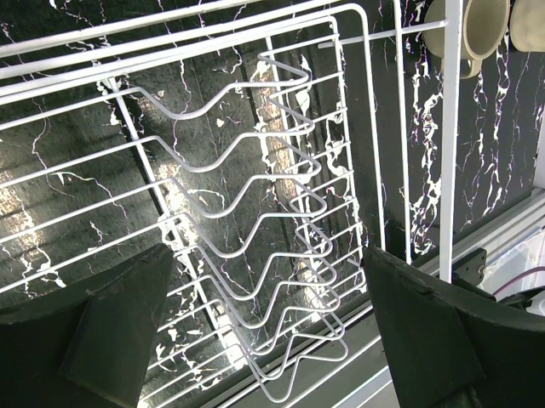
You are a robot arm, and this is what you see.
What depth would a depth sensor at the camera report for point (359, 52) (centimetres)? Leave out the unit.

30.5

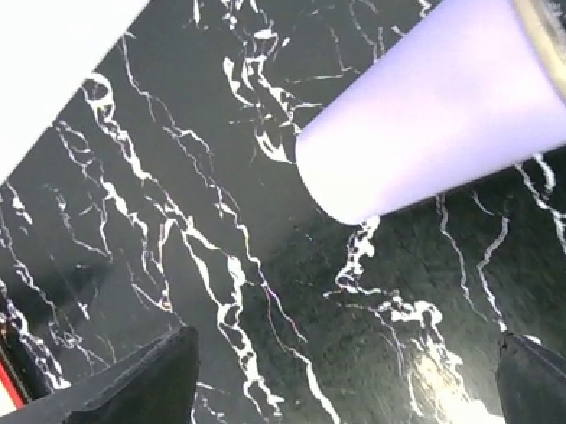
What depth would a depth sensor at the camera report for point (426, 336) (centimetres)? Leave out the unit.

33.1

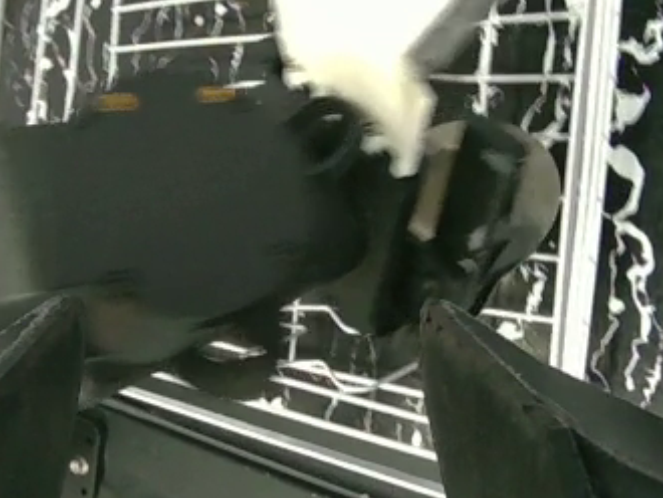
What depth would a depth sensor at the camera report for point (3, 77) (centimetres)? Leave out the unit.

69.3

